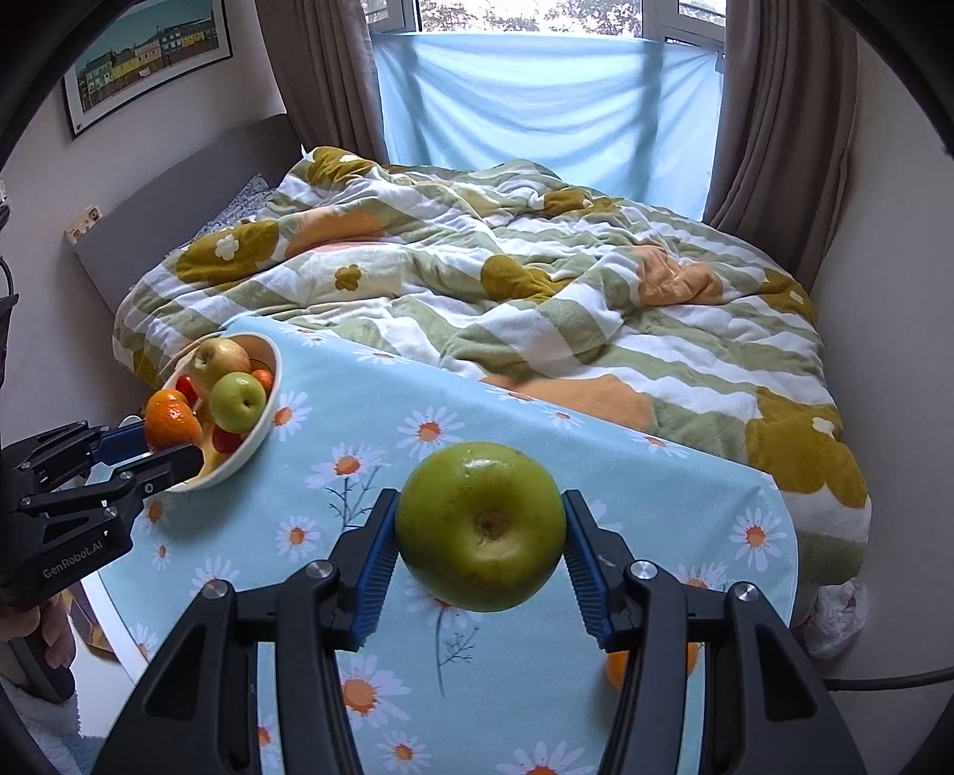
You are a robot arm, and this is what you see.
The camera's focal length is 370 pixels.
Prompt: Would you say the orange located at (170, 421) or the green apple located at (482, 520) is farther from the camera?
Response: The orange.

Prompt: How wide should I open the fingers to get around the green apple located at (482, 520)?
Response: Approximately 5 cm.

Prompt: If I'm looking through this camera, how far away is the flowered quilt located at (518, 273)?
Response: Approximately 66 cm.

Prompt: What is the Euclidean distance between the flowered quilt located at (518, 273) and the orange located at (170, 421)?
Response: Approximately 63 cm.

